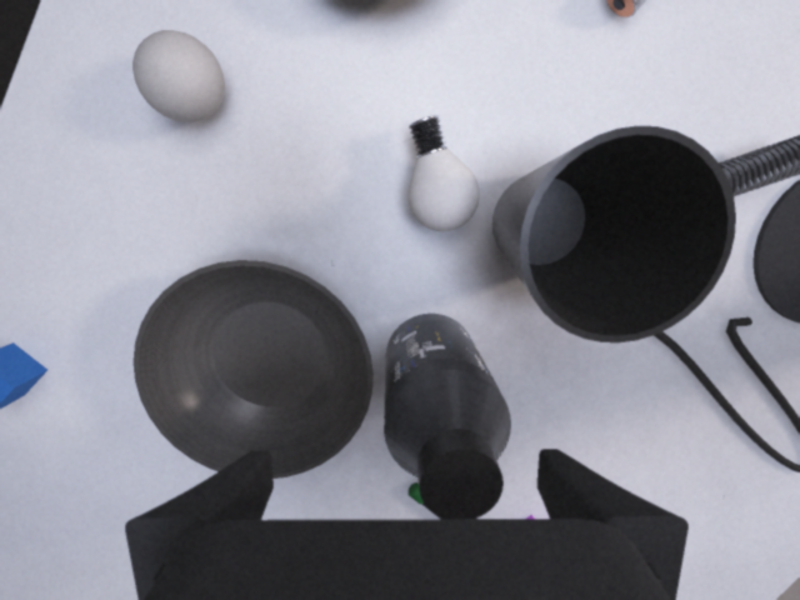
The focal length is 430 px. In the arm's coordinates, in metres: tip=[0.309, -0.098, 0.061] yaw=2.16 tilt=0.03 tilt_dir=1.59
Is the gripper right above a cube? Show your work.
Cube: at (16, 374)
Spot straight below the gripper: (403, 447)
Gap right in the picture ≈ -0.223 m
Gap up in the picture ≈ -0.001 m
Picture right, in the arm's axes = (cos(yaw), sin(yaw)) = (cos(2.16), sin(2.16)) = (-0.556, 0.831)
Picture up, in the arm's axes = (-sin(yaw), cos(yaw)) = (-0.831, -0.556)
Move = gap right · picture right + gap up · picture up = -0.223 · (-0.556, 0.831) + (-0.001) · (-0.831, -0.556) = (0.125, -0.185) m
Goal = tip + move = (0.309, -0.098) + (0.125, -0.185) = (0.434, -0.283) m
Length of the move = √(0.125² + (-0.185)²) = 0.223 m
Lined up (within 0.02 m)? 0.223 ≥ 0.02, so no
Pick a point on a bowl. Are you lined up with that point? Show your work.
Bowl: at (253, 366)
Spot straight below the gripper: (403, 447)
Gap right in the picture ≈ -0.091 m
Gap up in the picture ≈ -0.004 m
Picture right, in the arm's axes = (cos(yaw), sin(yaw)) = (cos(2.16), sin(2.16)) = (-0.556, 0.831)
Picture up, in the arm's axes = (-sin(yaw), cos(yaw)) = (-0.831, -0.556)
Move = gap right · picture right + gap up · picture up = -0.091 · (-0.556, 0.831) + (-0.004) · (-0.831, -0.556) = (0.054, -0.073) m
Goal = tip + move = (0.309, -0.098) + (0.054, -0.073) = (0.363, -0.171) m
Length of the move = √(0.054² + (-0.073)²) = 0.091 m
Lined up (within 0.02 m)? 0.091 ≥ 0.02, so no
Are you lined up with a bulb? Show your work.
Bulb: at (440, 180)
Spot straight below the gripper: (403, 447)
Gap right in the picture ≈ 0.020 m
Gap up in the picture ≈ 0.106 m
Picture right, in the arm's axes = (cos(yaw), sin(yaw)) = (cos(2.16), sin(2.16)) = (-0.556, 0.831)
Picture up, in the arm's axes = (-sin(yaw), cos(yaw)) = (-0.831, -0.556)
Move = gap right · picture right + gap up · picture up = 0.020 · (-0.556, 0.831) + 0.106 · (-0.831, -0.556) = (-0.099, -0.042) m
Goal = tip + move = (0.309, -0.098) + (-0.099, -0.042) = (0.210, -0.140) m
Length of the move = √((-0.099)² + (-0.042)²) = 0.108 m
Lined up (within 0.02 m)? 0.108 ≥ 0.02, so no
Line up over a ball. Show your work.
Ball: at (179, 75)
Spot straight below the gripper: (403, 447)
Gap right in the picture ≈ -0.098 m
Gap up in the picture ≈ 0.152 m
Picture right, in the arm's axes = (cos(yaw), sin(yaw)) = (cos(2.16), sin(2.16)) = (-0.556, 0.831)
Picture up, in the arm's axes = (-sin(yaw), cos(yaw)) = (-0.831, -0.556)
Move = gap right · picture right + gap up · picture up = -0.098 · (-0.556, 0.831) + 0.152 · (-0.831, -0.556) = (-0.072, -0.166) m
Goal = tip + move = (0.309, -0.098) + (-0.072, -0.166) = (0.237, -0.264) m
Length of the move = √((-0.072)² + (-0.166)²) = 0.181 m
Already lined up (within 0.02 m)? 0.181 ≥ 0.02, so no
